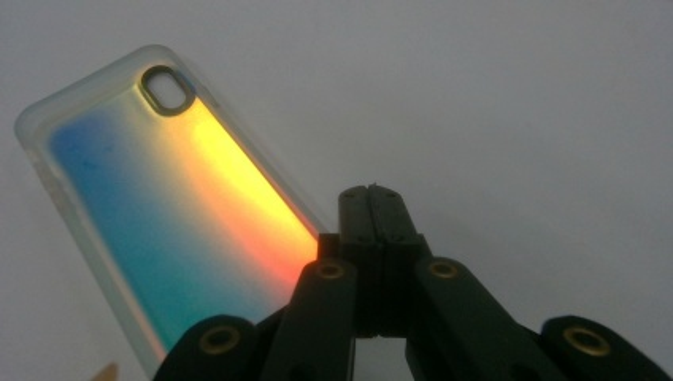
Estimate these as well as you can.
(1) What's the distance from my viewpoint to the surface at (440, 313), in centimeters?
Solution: Close to 6 centimeters.
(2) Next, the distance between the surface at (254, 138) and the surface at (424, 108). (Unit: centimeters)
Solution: roughly 8 centimeters
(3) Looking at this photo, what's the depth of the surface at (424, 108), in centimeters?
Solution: About 17 centimeters from the camera.
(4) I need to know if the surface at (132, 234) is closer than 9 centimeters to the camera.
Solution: No.
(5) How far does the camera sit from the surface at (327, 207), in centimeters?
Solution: The camera is 14 centimeters from the surface at (327, 207).
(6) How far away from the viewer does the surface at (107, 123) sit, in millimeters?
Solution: That's 160 millimeters.
